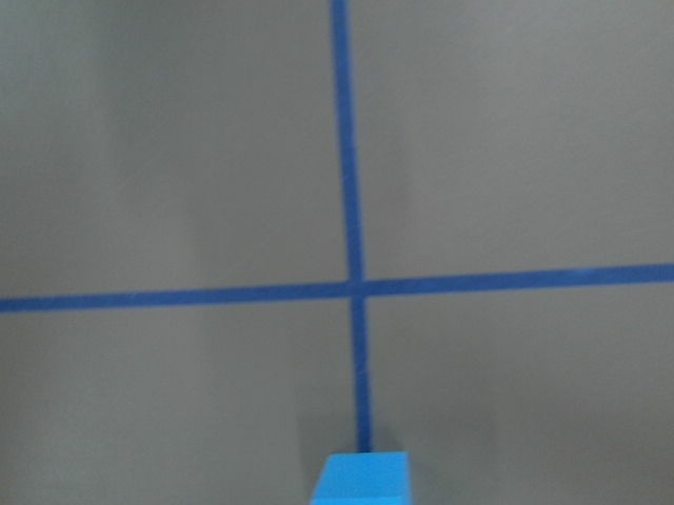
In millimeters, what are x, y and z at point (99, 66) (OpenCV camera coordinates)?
(-151, -117, 308)

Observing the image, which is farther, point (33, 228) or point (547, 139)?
point (33, 228)

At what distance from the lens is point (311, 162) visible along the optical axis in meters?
0.290

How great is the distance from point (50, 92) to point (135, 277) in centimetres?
13.3

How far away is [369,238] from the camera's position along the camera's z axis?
0.288 meters

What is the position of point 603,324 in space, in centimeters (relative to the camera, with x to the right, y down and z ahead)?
(14.8, 4.1, 27.0)

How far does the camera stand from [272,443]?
0.310m

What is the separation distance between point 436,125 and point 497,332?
124 millimetres

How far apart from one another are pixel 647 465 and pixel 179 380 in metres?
0.283

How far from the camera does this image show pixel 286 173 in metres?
0.293

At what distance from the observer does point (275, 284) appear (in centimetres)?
30.1

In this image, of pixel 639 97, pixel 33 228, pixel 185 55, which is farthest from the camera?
pixel 33 228

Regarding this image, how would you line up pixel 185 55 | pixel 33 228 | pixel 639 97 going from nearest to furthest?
pixel 639 97 → pixel 185 55 → pixel 33 228

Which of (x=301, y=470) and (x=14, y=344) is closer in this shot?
(x=301, y=470)

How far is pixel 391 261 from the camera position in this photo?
0.942 feet

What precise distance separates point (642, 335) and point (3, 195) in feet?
1.342

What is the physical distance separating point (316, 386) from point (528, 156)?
0.604ft

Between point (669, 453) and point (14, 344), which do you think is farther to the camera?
point (14, 344)

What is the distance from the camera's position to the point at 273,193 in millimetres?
296

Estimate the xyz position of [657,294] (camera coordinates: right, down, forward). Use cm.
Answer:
(17.5, 2.4, 26.4)

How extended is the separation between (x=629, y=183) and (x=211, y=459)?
0.302 meters

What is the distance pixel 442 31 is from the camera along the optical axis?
271mm

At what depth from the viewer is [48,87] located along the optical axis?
316 millimetres
